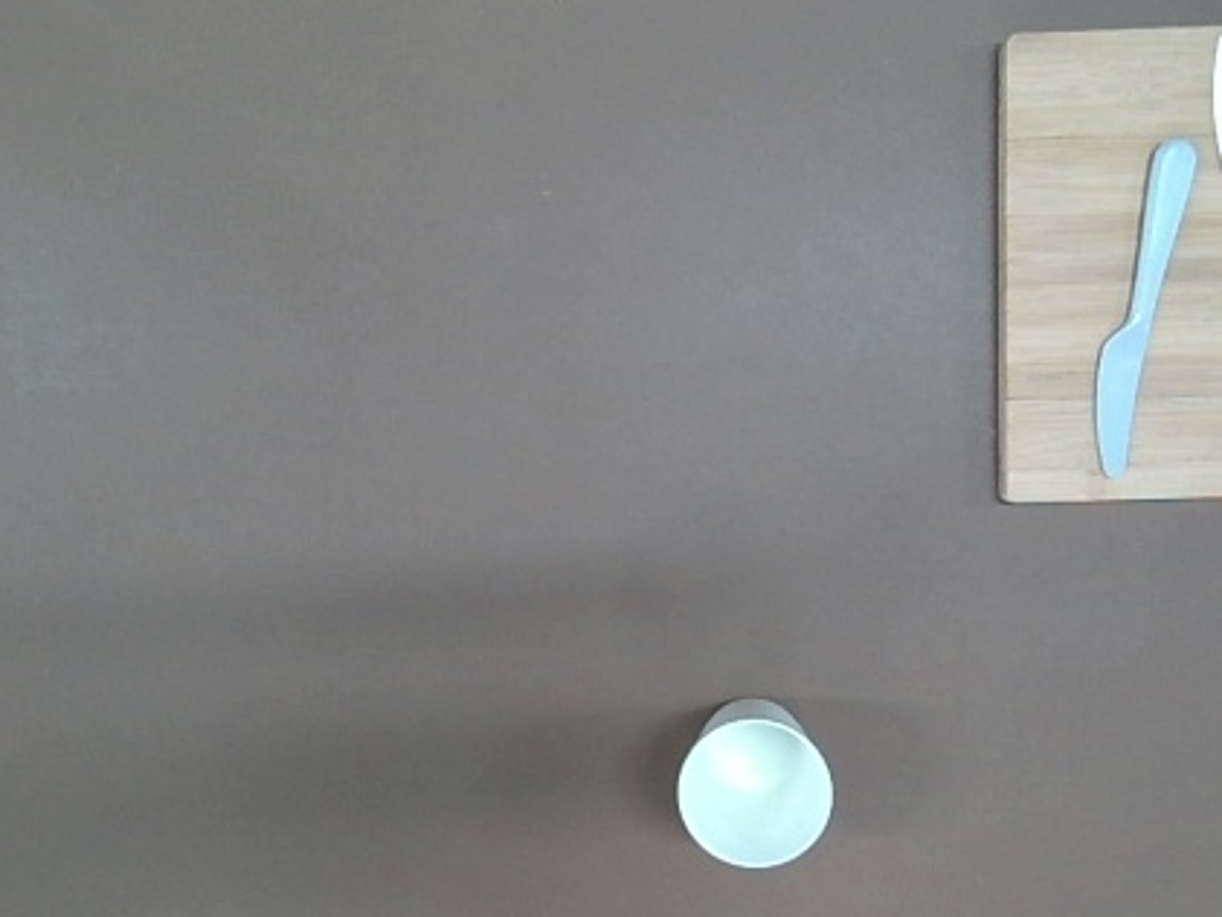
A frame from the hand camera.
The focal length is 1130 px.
Query: Give me the width of the cup, please. Round it. Don't use digits.
Result: Eight centimetres.
Query: what depth is the cup at
Round it. Don't use digits.
Result: Fifty-eight centimetres.
